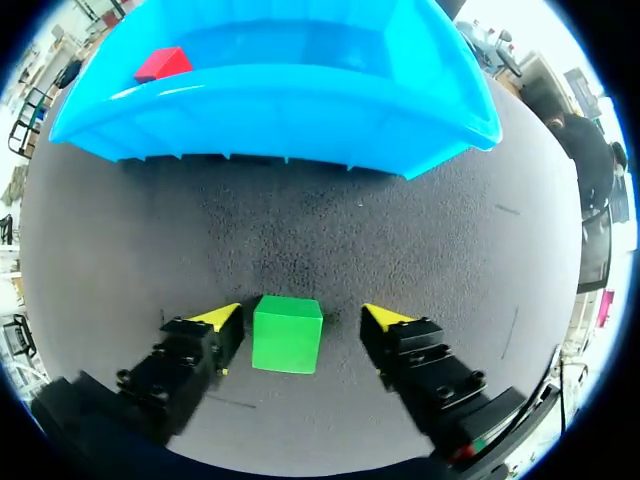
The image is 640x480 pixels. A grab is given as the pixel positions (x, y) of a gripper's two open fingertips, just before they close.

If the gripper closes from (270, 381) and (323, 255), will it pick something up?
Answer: Yes

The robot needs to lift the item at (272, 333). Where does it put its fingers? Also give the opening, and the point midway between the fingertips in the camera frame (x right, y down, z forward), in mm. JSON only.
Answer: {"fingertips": [[239, 319], [337, 331]], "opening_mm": 52, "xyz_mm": [-11, 49, 102]}

